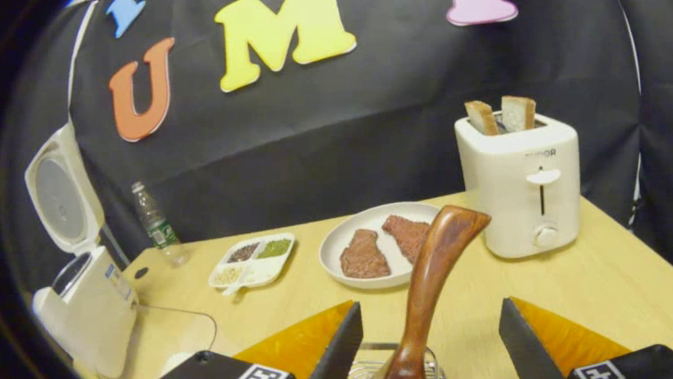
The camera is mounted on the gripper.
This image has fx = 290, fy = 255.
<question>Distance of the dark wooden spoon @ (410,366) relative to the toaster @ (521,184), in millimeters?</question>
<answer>228 millimetres.</answer>
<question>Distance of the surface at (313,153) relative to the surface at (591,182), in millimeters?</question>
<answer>756 millimetres.</answer>
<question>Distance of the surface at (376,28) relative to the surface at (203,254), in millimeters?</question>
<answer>703 millimetres.</answer>
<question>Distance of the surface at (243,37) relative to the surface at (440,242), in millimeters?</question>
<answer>735 millimetres.</answer>
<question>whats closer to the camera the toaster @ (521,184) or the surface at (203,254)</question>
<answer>The toaster @ (521,184).</answer>
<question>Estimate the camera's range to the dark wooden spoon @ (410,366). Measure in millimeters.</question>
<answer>114 millimetres.</answer>
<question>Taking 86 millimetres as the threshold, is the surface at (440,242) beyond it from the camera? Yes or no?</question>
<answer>Yes.</answer>
